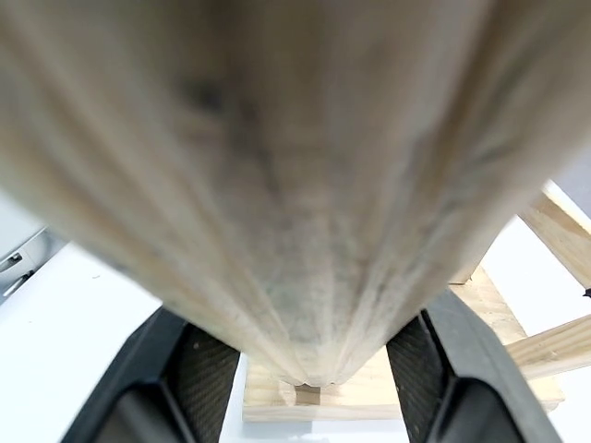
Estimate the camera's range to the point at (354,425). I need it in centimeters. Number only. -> 18.6
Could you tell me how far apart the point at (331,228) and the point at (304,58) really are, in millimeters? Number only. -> 22
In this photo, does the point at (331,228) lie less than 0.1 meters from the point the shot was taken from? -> yep
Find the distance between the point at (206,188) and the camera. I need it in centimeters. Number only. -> 3.7
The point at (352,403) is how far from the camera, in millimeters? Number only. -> 176
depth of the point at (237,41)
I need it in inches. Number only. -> 1.0
